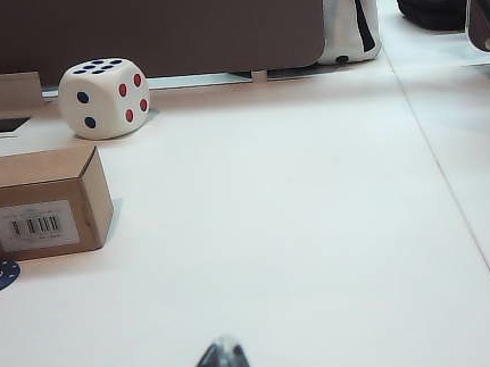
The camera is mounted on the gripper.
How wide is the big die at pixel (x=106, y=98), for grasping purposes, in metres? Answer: My estimate is 0.111 metres.
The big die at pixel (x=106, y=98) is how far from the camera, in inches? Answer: I'd estimate 23.9 inches.
